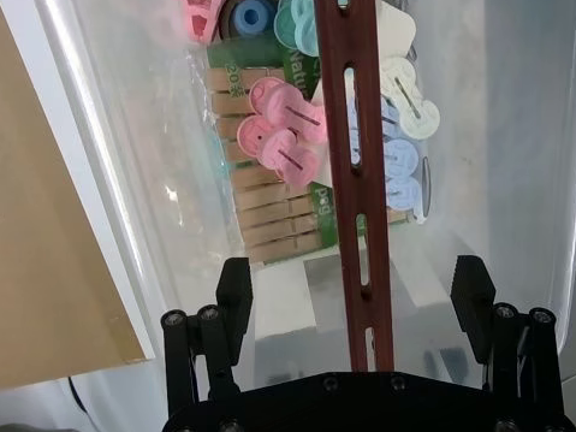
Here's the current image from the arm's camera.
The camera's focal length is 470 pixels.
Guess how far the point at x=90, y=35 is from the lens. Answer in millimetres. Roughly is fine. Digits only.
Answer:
316
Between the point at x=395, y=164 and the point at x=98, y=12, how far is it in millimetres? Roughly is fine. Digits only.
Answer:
213
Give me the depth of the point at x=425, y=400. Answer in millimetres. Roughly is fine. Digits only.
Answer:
114
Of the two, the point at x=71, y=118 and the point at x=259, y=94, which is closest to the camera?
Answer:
point at x=259, y=94
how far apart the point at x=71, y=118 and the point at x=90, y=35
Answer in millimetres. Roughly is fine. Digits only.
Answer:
61
